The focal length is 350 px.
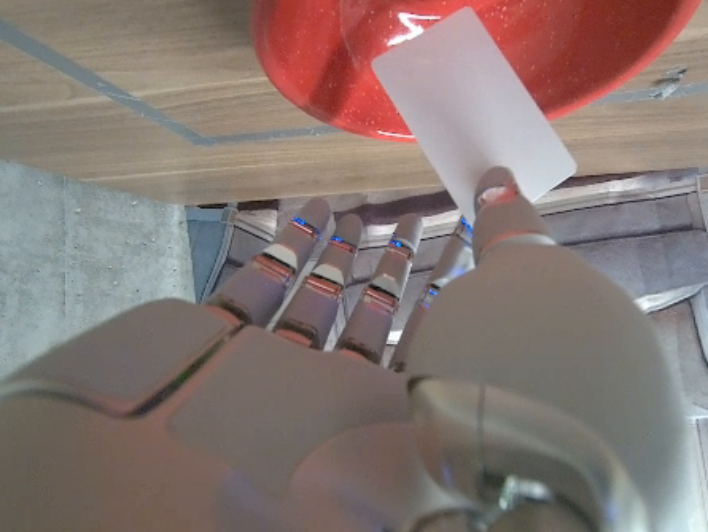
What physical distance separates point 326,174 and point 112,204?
31.6 centimetres

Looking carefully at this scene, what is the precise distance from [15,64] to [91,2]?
0.320ft

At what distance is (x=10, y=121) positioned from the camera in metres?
0.339

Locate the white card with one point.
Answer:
(473,104)

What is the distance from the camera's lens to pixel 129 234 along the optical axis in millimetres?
586

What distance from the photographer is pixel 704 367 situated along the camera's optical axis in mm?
456

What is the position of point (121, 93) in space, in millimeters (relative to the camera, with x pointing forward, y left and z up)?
(287, 168, 118)

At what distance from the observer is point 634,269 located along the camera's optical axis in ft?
1.577

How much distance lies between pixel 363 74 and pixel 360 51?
0.036 ft

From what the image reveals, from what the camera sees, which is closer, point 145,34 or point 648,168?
point 145,34

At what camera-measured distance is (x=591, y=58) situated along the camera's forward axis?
152 mm

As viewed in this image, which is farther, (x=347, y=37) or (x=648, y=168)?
(x=648, y=168)

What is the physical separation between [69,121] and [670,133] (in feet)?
1.918

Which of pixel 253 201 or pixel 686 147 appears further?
pixel 253 201

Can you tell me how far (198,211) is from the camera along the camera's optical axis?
2.200 ft

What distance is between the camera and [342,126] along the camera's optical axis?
20.2cm

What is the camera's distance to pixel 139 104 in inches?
11.96

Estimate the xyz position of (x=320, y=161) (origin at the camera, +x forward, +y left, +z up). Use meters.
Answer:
(0.437, 0.037, 0.117)
